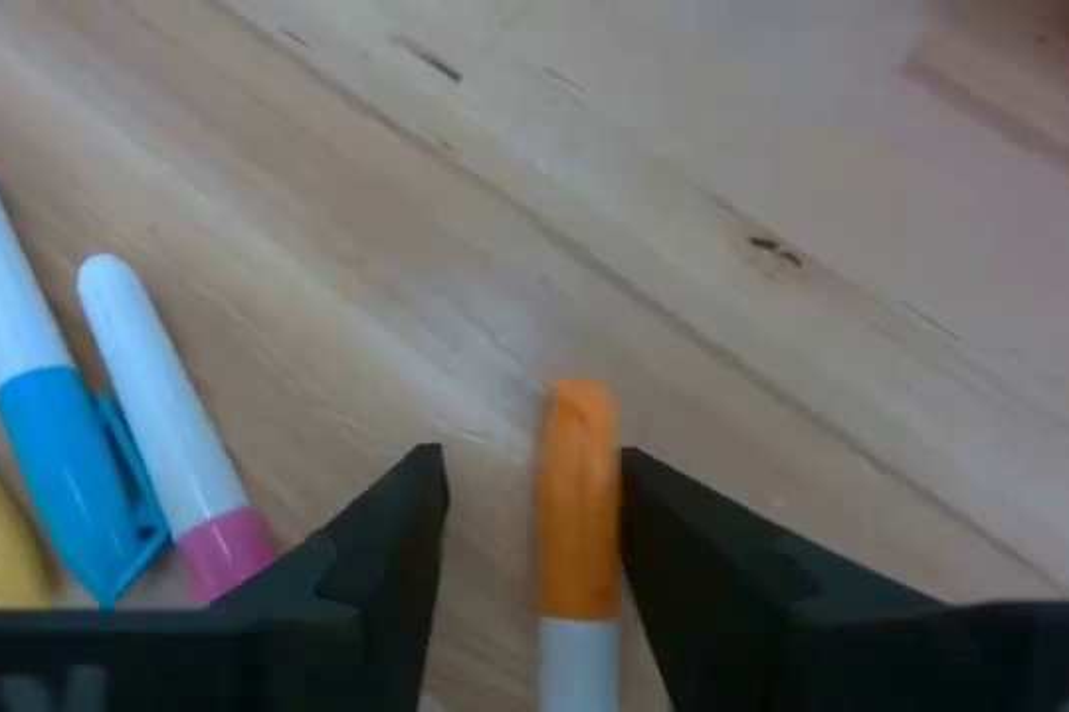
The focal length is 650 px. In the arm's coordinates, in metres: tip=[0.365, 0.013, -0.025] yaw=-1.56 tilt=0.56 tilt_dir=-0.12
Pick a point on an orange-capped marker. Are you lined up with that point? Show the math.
Orange-capped marker: pixel (577, 519)
Going straight down, the gripper lands at: (528, 468)
Gap right in the picture ~ 0.005 m
Gap up in the picture ~ -0.008 m
Picture right, in the arm's axes = (cos(yaw), sin(yaw)) = (cos(-1.56), sin(-1.56)) = (0.011, -1.000)
Picture up, in the arm's axes = (-sin(yaw), cos(yaw)) = (1.000, 0.011)
Move = gap right * picture right + gap up * picture up = 0.005 * (0.011, -1.000) + (-0.008) * (1.000, 0.011) = (-0.008, -0.005) m
Target = tip + move = (0.365, 0.013) + (-0.008, -0.005) = (0.357, 0.008) m
Distance to move = sqrt((-0.008)**2 + (-0.005)**2) = 0.009 m
Lined up (within 0.02 m)? 0.009 < 0.02, so yes
